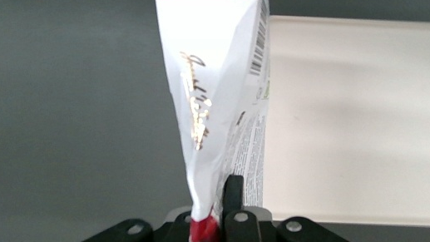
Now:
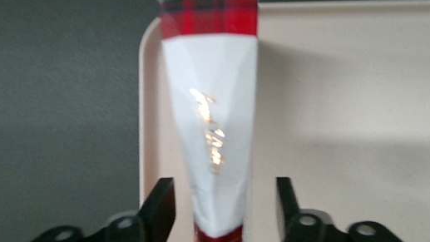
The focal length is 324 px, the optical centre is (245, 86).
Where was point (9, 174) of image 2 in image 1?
[165, 103]
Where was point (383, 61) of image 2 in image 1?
[375, 53]
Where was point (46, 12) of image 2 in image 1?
hidden
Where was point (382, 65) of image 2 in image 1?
[374, 55]
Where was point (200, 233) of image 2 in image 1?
moved
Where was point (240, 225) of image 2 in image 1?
moved
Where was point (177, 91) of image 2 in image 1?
moved
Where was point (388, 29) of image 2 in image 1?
[380, 35]
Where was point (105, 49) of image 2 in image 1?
hidden
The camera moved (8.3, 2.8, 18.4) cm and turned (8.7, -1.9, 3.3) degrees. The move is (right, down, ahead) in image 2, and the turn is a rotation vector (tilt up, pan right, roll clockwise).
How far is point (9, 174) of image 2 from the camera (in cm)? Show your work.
Match in image 1: (165, 103)
Lens distortion: small
Without the rotation = (165, 103) rotated by (-8.7, 1.9, -3.3) degrees = (177, 157)
Disparity in x = 177 - 9 = 168 px
Pixels from centre = 177 - 245 = -68 px
Depth = (focal length * move right - pixels from centre * move ahead) / disparity = (324 * 8.3 - (-68) * 18.4) / 168 = (2689.2 - (-1251.2)) / 168 = 3940.4 / 168 = 23.5 cm
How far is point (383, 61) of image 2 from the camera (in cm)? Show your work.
Match in image 1: (375, 53)
Lens distortion: small
Without the rotation = (375, 53) rotated by (-8.7, 1.9, -3.3) degrees = (386, 94)
Disparity in y = 94 - 61 = 33 px
Pixels from centre = 94 - 86 = 8 px
Depth = (focal length * move down - pixels from centre * move ahead) / disparity = (324 * 2.8 - 8 * 18.4) / 33 = (907.2 - 147.2) / 33 = 760 / 33 = 23.0 cm
